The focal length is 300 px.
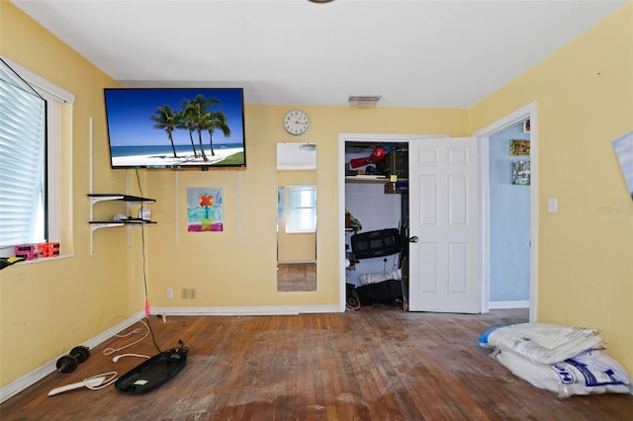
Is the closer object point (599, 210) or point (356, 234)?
point (599, 210)

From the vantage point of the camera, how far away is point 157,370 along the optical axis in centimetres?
226

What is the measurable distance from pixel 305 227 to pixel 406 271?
151 cm

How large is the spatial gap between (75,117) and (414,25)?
2.85 meters

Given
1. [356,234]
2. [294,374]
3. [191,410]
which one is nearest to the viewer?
[191,410]

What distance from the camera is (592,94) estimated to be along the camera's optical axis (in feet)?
7.11

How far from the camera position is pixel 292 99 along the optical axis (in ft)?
11.4

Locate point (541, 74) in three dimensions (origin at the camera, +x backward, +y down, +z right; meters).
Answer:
(-2.62, -1.21, 2.00)

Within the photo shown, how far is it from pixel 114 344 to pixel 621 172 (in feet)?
14.0

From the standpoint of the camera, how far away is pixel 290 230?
3.68 metres

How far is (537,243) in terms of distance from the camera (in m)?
2.65

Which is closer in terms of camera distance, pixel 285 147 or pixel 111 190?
pixel 111 190

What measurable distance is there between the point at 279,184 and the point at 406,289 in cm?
215

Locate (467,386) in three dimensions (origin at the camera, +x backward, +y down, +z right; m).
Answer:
(-2.06, 1.23, 1.05)

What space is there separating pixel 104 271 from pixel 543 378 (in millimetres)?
3731

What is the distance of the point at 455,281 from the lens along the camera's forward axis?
3.60 meters

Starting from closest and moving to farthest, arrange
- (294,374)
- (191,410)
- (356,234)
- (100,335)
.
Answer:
(191,410) → (294,374) → (100,335) → (356,234)

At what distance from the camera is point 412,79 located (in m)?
2.99

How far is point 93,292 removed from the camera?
2.68 metres

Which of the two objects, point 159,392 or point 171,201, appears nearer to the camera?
point 159,392

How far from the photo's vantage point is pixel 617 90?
6.57 feet

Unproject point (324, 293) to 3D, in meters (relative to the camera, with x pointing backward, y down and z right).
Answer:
(-3.68, 1.03, 0.10)

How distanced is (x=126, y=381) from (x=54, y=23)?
264 centimetres
